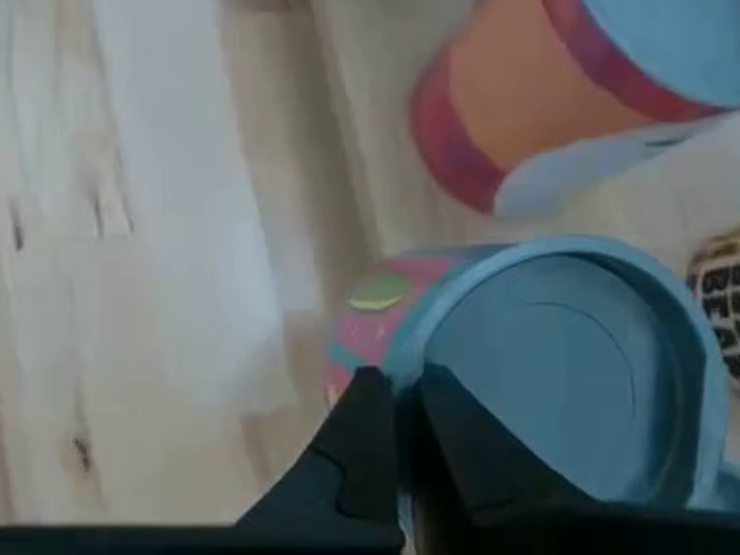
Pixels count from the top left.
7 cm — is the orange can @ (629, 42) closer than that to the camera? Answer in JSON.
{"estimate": false}
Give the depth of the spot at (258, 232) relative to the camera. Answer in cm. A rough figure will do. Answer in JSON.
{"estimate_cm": 23}
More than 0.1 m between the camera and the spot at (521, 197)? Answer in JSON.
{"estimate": true}
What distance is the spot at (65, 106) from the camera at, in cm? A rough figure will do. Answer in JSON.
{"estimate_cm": 22}
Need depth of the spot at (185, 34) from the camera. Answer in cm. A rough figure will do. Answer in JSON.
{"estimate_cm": 23}
